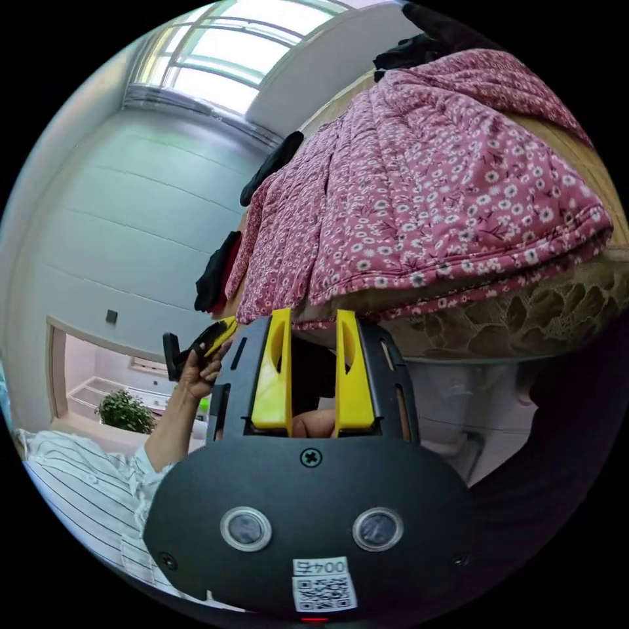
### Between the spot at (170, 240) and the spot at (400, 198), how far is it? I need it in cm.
218.3

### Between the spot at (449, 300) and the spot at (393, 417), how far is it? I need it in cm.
11.6

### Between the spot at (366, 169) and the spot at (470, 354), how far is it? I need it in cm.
28.0

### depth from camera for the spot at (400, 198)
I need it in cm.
15.2

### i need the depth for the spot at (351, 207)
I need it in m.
0.198

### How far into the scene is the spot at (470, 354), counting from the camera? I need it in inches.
7.5

